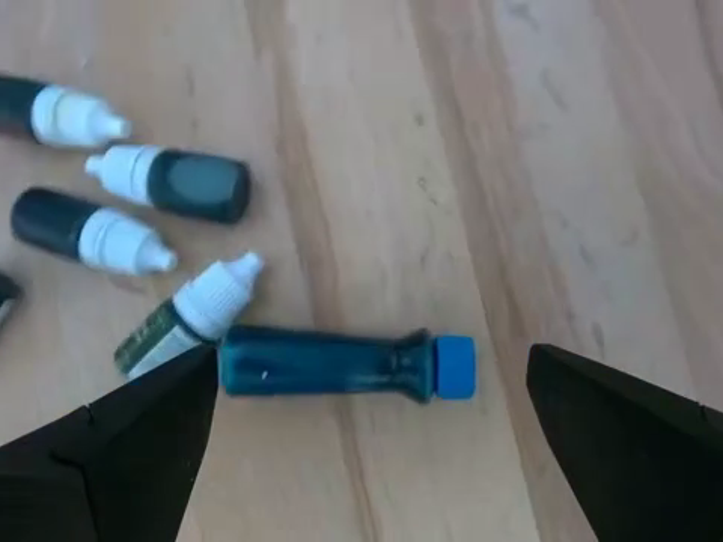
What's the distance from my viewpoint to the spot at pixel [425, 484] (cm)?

13.1 cm.

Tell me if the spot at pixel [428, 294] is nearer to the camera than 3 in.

Nope.

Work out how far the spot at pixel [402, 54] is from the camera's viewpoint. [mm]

142 mm.

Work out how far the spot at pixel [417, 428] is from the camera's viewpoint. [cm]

13.2 cm.

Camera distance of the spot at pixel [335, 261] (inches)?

5.4 in.

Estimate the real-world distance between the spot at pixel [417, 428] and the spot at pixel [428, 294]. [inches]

1.4 in.

